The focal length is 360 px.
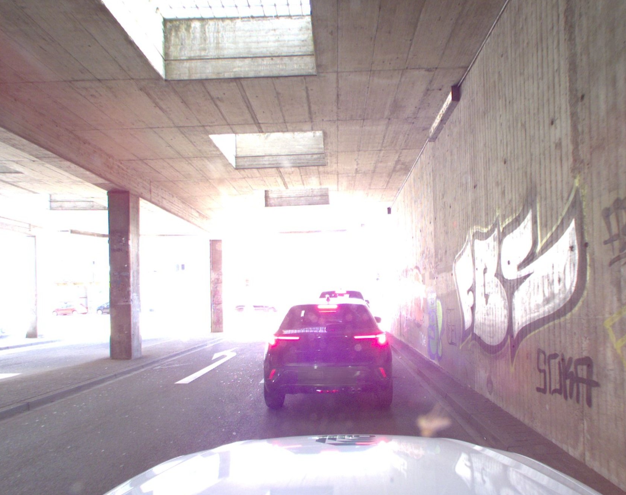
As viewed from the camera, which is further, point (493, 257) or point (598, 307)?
point (493, 257)

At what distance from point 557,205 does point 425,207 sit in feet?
16.9

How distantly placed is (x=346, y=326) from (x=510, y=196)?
2526mm

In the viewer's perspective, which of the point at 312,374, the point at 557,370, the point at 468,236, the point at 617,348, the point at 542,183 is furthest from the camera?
the point at 468,236

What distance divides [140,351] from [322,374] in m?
6.75

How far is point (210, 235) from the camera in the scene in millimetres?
15362

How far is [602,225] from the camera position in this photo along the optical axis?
2702 millimetres

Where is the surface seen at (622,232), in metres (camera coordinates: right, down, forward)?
(2.22, -0.10, 2.48)

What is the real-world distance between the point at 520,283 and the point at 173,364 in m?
7.76

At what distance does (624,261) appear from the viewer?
243cm

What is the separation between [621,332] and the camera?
8.00ft

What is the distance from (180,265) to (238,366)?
147ft

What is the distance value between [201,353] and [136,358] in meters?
1.69

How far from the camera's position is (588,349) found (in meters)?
2.75

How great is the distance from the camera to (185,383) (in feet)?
21.8

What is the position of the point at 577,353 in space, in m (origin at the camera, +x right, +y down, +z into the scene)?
(2.28, 0.89, 2.87)

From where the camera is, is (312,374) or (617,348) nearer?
(617,348)

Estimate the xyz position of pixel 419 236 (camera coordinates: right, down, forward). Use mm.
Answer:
(2692, -239, 9026)

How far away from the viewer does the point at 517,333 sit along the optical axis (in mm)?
3940

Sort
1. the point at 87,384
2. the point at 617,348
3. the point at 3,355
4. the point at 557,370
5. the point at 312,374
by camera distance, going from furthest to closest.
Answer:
the point at 3,355, the point at 87,384, the point at 312,374, the point at 557,370, the point at 617,348

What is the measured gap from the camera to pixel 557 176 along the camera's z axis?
334 centimetres

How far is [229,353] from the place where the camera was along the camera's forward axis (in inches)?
396

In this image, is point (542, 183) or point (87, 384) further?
point (87, 384)
